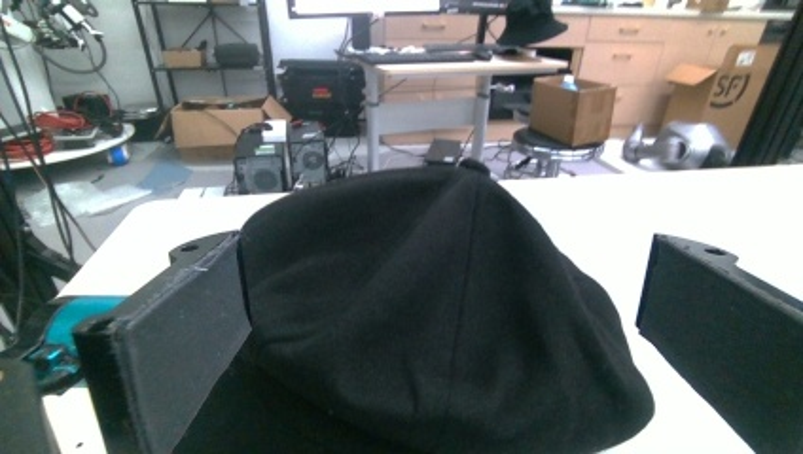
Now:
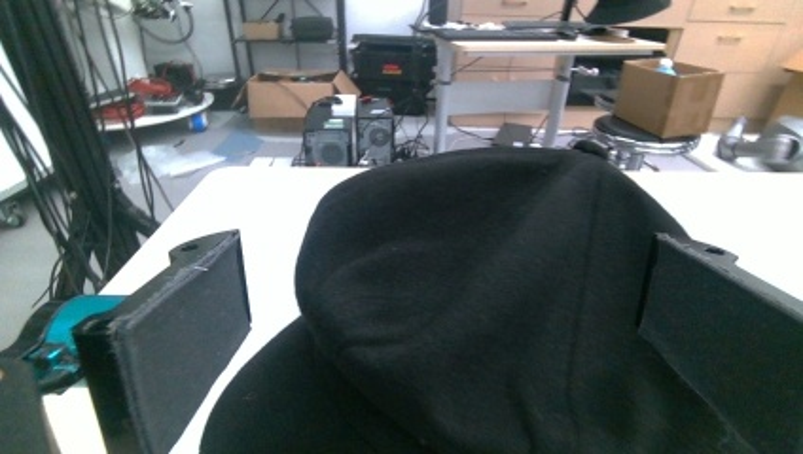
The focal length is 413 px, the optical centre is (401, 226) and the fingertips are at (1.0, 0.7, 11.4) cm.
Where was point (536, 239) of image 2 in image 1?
[423, 243]
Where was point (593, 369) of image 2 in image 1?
[473, 343]
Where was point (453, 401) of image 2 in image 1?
[355, 377]
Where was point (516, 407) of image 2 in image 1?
[407, 377]
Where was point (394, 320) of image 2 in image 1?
[308, 320]
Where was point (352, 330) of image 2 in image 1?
[270, 331]
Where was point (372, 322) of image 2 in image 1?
[287, 323]
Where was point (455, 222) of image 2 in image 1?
[363, 236]
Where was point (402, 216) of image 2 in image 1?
[317, 236]
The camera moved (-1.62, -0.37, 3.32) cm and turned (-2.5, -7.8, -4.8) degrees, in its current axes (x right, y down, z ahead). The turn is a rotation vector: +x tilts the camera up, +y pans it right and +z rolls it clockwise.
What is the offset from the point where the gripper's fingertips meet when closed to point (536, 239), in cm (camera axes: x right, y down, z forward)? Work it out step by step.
Same point in image 1: (423, 243)
Lens distortion: small
Without the rotation = (423, 243) rotated by (2.5, 7.8, 4.8) degrees = (479, 229)
Disparity in x = 479 - 536 = -57 px
Pixels from centre = 479 - 401 = 78 px
Depth = (focal length · move right - pixels from centre · move ahead) / disparity = (413 · (-1.62) - 78 · 3.32) / (-57) = (-669.06 - 258.96) / (-57) = -928.02 / (-57) = 16.3 cm
Right of the camera = (x - centre x) · depth / focal length = (536 - 401) · 16.3 / 413 = 5.3 cm
Down from the camera = (y - centre y) · depth / focal length = (239 - 226) · 16.3 / 413 = 0.5 cm
From the fingertips = (right, down, depth) - fingertips = (5.3, 0.5, 16.3) - (1.0, 0.7, 11.4) = (4.3, -0.2, 4.9) cm
Is that point where the fingertips would close? no
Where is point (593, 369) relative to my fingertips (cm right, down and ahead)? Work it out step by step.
Same point in image 1: (473, 343)
Lens distortion: small
Without the rotation = (473, 343) rotated by (2.5, 7.8, 4.8) degrees = (522, 335)
Disparity in x = 522 - 593 = -71 px
Pixels from centre = 522 - 401 = 121 px
Depth = (focal length · move right - pixels from centre · move ahead) / disparity = (413 · (-1.62) - 121 · 3.32) / (-71) = (-669.06 - 401.72) / (-71) = -1070.78 / (-71) = 15.1 cm
Right of the camera = (x - centre x) · depth / focal length = (593 - 401) · 15.1 / 413 = 7.0 cm
Down from the camera = (y - centre y) · depth / focal length = (369 - 226) · 15.1 / 413 = 5.2 cm
From the fingertips = (right, down, depth) - fingertips = (7.0, 5.2, 15.1) - (1.0, 0.7, 11.4) = (6.0, 4.5, 3.7) cm
Is that point where the fingertips would close? no
